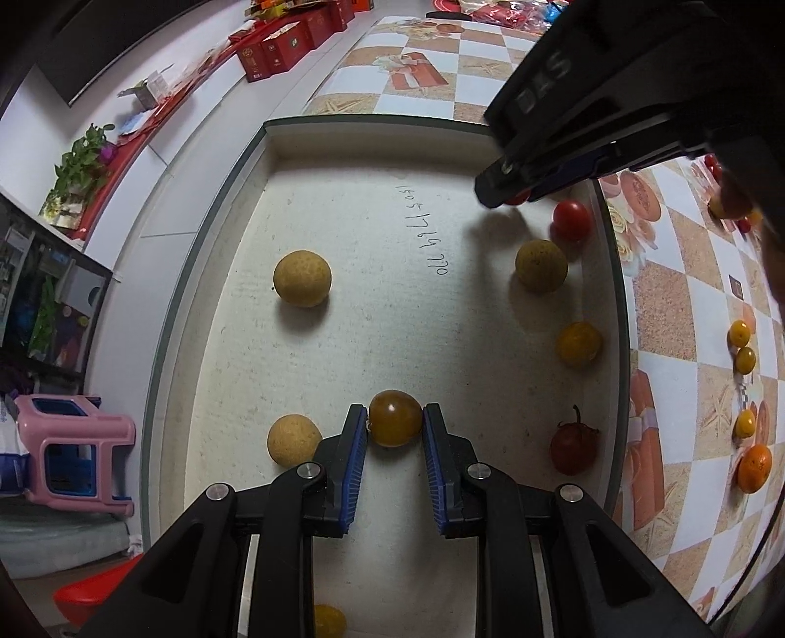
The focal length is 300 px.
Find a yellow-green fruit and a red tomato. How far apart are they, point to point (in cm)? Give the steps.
Yellow-green fruit: pixel (300, 278), depth ≈ 12.5 cm
Red tomato: pixel (570, 216), depth ≈ 13.8 cm
Gap across the image ≈ 14.4 cm
Depth gap = 13.8 − 12.5 = 1.3 cm
Distance = √(gap across the image² + depth gap²) = √(14.4² + 1.3²) = 14.5 cm
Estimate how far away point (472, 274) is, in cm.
14.6
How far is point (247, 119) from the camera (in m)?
1.059
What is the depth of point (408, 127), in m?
0.147
